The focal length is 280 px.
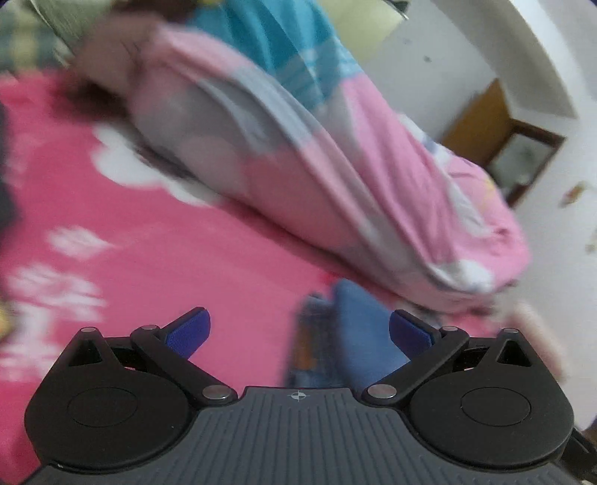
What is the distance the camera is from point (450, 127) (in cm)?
213.7

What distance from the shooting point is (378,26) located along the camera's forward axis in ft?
5.209

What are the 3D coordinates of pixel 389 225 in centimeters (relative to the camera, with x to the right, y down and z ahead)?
(13.6, -2.8, 40.6)

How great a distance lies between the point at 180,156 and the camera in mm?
350

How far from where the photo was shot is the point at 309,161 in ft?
1.147

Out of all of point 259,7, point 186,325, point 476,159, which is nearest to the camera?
point 186,325

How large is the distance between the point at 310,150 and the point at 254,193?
99 mm

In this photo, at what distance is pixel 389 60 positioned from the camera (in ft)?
6.671

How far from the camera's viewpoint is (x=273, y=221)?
0.432 m

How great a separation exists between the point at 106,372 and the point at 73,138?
355mm

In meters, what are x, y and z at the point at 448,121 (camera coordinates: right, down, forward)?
(1.484, -1.217, 2.294)

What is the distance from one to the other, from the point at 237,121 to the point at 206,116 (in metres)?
0.043

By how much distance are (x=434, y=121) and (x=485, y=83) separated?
78.5 centimetres

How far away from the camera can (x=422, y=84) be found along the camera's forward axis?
7.008 feet

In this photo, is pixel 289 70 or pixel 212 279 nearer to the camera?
pixel 212 279

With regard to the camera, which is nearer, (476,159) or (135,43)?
(135,43)

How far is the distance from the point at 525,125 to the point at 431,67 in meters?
1.249

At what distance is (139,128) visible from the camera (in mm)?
335

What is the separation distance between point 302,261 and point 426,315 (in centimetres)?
35.5

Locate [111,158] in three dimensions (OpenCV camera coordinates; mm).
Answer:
(-241, -111, 288)

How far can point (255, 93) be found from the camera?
308mm

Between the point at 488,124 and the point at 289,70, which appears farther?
the point at 488,124

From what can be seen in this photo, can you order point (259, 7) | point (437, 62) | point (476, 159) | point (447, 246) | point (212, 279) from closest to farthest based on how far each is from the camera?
point (212, 279)
point (259, 7)
point (447, 246)
point (437, 62)
point (476, 159)
